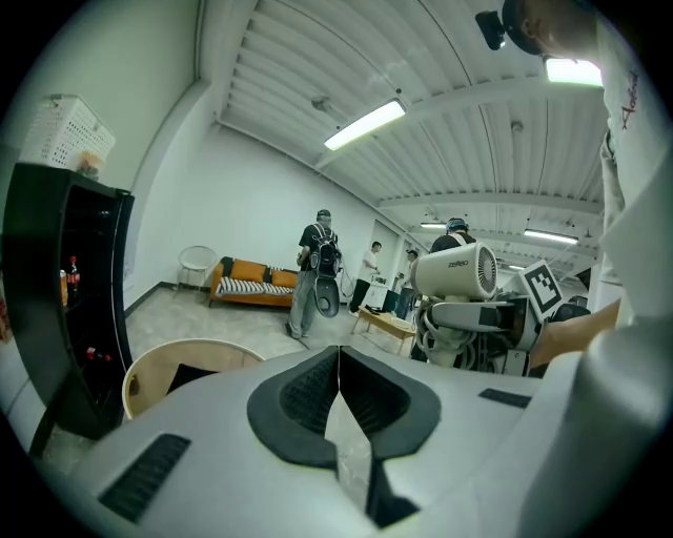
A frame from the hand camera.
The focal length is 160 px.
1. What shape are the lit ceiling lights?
The ceiling lights are long and rectangular.
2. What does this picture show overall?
It is a wide fisheye view of a bright indoor room with several people, some furniture and robotic equipment, seen from a gripper's camera.
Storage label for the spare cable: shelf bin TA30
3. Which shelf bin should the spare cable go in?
Bin TA30
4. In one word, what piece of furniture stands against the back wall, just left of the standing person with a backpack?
Sofa
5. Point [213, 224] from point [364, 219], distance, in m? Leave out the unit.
3.31
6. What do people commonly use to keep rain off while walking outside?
An umbrella
